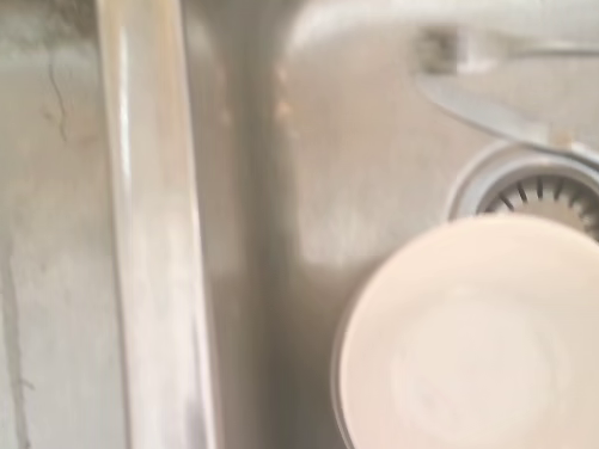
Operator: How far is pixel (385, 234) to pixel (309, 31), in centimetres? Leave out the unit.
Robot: 12.8
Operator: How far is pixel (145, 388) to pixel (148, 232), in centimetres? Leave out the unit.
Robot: 4.9
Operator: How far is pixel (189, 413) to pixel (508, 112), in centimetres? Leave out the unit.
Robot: 28.0
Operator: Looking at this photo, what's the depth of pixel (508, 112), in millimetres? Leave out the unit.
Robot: 420
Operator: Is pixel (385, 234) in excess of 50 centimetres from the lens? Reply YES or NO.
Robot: NO.
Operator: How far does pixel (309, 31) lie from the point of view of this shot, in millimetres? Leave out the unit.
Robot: 425
